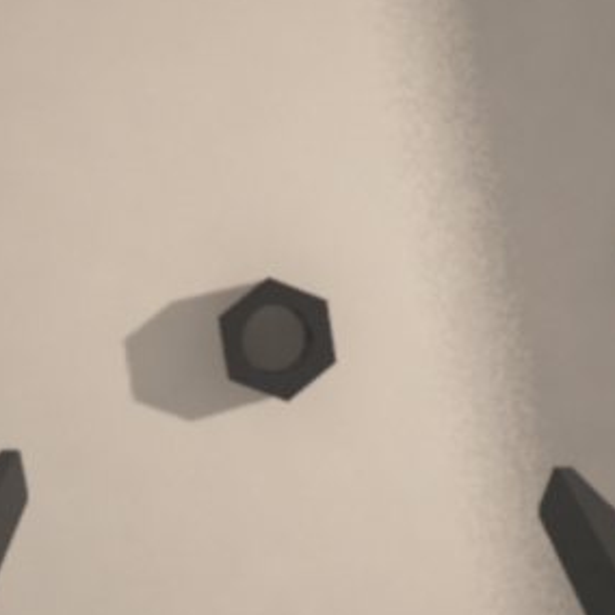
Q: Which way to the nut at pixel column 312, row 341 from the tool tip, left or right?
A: It's right for the nut at pixel column 312, row 341.
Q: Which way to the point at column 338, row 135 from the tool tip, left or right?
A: It's right for the point at column 338, row 135.
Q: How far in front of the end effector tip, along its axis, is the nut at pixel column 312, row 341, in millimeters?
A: That'd be 93 mm.
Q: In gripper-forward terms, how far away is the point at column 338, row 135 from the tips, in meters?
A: Around 0.15 m to go.
